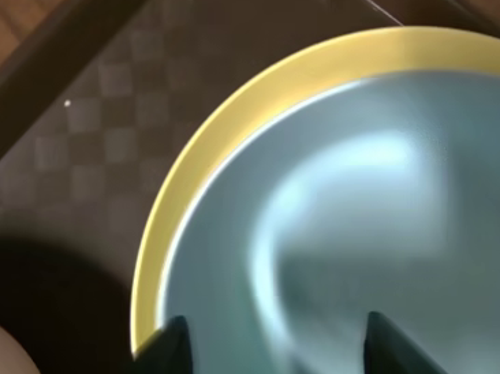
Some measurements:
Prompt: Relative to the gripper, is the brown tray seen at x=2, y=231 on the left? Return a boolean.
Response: true

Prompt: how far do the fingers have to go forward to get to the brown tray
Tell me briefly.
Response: That'd be 0.064 meters.

